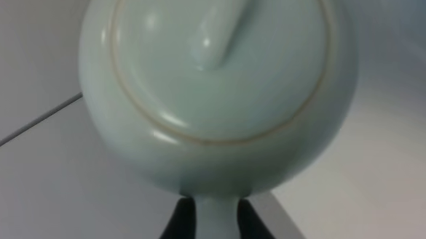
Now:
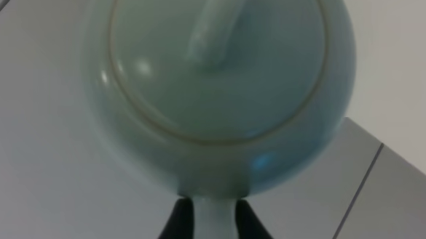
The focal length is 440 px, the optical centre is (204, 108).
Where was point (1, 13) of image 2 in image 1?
[62, 110]
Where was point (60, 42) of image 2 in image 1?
[107, 153]
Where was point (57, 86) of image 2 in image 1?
[89, 196]
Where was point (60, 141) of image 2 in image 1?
out of view
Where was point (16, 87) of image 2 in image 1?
[49, 186]
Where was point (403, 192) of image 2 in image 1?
out of view
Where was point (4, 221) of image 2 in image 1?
out of view
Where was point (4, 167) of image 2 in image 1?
out of view
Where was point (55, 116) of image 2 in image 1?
[75, 228]
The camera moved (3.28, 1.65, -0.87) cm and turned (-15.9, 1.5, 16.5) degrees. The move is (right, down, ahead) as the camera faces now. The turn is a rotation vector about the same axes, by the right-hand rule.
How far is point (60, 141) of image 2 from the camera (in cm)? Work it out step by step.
Same point in image 1: out of view, so can't triangulate
Estimated depth ≈ 38.9 cm
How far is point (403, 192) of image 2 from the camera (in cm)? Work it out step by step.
Same point in image 1: out of view, so can't triangulate
Estimated depth ≈ 36.6 cm
